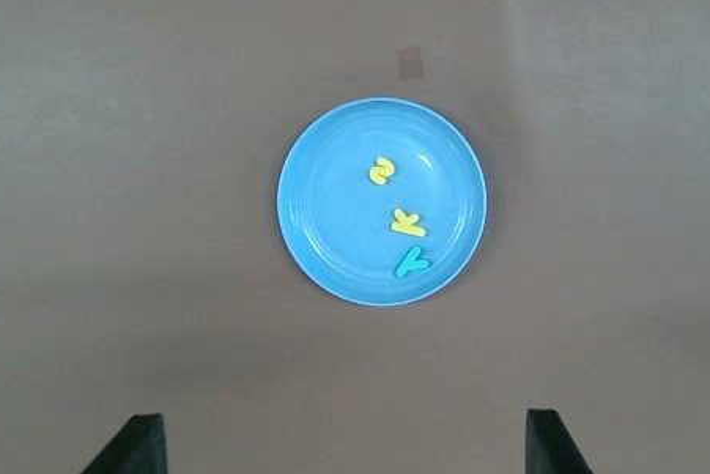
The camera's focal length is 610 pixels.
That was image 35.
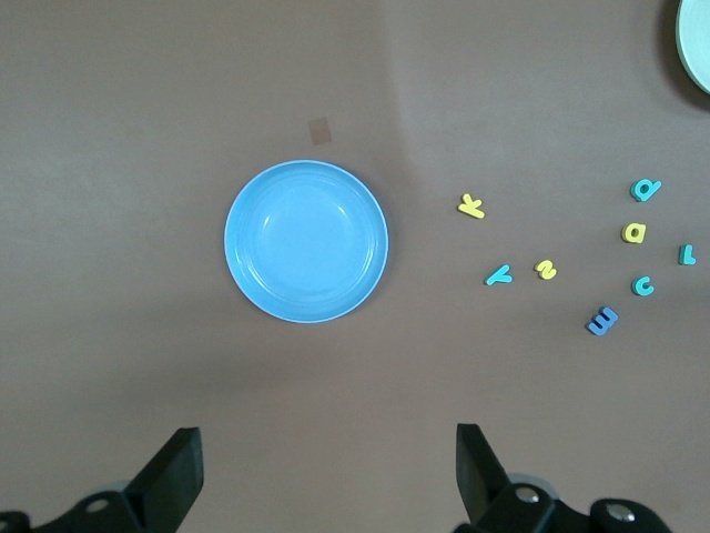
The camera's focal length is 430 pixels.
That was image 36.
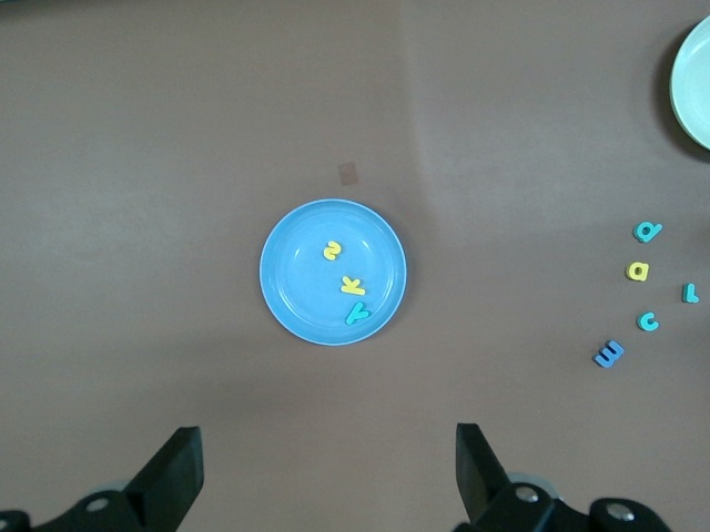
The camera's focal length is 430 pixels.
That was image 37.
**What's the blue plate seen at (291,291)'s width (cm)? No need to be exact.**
20 cm.

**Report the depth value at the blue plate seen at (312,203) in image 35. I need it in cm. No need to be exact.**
59 cm.

